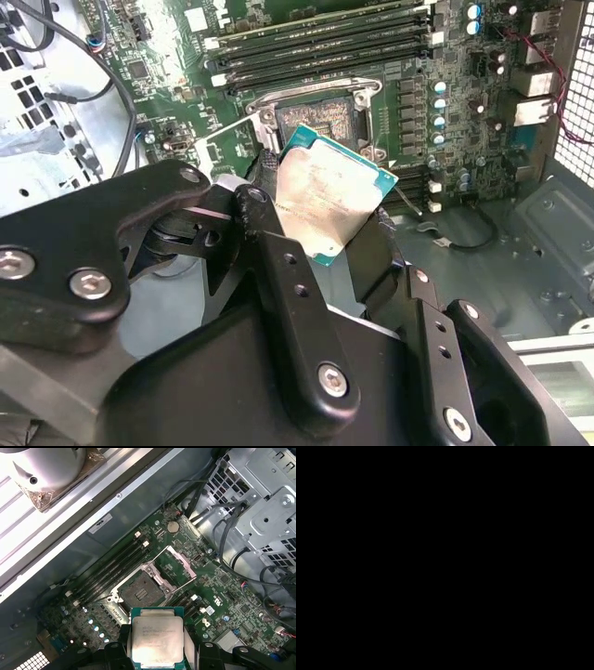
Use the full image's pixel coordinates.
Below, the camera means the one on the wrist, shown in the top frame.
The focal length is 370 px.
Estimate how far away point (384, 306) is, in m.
0.115
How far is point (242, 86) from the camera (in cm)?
26.9
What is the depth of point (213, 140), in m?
0.298
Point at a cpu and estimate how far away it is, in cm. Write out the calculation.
Pixel: (330, 200)
Edges: (277, 173), (363, 222)
Apparent size = √((363 - 277)² + (222 - 173)²) = 99 px
Real size ≈ 4.0 cm
Distance = focal length · real size / apparent size = 370 · 4.0 / 99 = 14.9 cm
